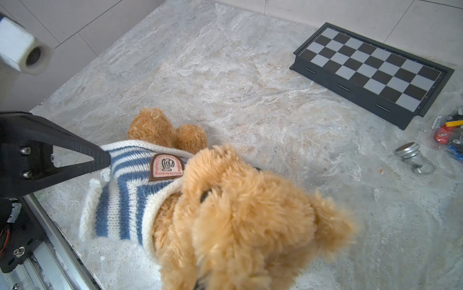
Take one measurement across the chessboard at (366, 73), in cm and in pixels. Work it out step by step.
Actual size ≈ 13.3 cm
Opposite edges: (352, 101), (383, 44)
Apparent size = √((383 − 352)² + (101 − 44)²) = 65 px
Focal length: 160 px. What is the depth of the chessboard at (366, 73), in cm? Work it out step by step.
Depth = focal length × actual size / apparent size = 160 × 13.3 / 65 = 32.7 cm
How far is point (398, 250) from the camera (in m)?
0.232
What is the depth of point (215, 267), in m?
0.071
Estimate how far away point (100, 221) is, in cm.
14.2
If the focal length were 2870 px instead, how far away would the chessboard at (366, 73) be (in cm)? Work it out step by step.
Depth = focal length × actual size / apparent size = 2870 × 13.3 / 65 = 587.2 cm
